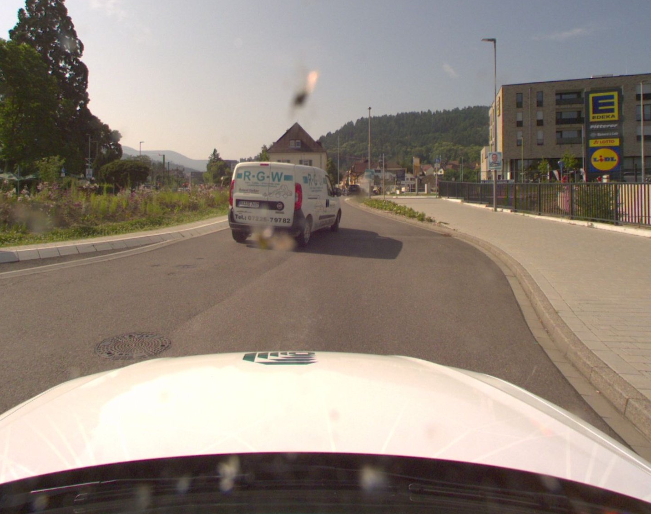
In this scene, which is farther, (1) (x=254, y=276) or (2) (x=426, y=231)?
(2) (x=426, y=231)

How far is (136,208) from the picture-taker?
1475 centimetres

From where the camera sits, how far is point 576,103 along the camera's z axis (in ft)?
233

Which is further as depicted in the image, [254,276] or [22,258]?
[22,258]

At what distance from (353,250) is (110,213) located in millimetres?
8334

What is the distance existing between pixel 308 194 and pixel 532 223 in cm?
873

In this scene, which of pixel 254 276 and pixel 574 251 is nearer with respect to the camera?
pixel 254 276

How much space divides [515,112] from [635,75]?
54.0ft

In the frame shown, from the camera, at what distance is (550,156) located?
7313 cm

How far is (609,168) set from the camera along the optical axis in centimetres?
3816

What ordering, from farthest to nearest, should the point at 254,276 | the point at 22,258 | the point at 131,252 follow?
the point at 131,252 > the point at 22,258 > the point at 254,276

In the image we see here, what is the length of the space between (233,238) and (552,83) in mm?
76874

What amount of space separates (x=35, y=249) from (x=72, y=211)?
191 inches

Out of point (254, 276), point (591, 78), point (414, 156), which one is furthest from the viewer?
point (591, 78)

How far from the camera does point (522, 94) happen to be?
76.6 meters

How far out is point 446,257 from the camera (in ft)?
29.8

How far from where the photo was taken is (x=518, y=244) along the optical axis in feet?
33.4

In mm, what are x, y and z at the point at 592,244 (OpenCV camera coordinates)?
(5594, -352, 10229)

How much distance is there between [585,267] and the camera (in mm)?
7684

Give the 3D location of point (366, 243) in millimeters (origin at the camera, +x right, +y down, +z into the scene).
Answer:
(894, -350, 10574)

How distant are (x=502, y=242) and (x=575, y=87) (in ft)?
246

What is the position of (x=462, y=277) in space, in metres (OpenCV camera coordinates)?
(2.11, 0.27, 7.41)

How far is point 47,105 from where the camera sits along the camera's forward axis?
41553 millimetres
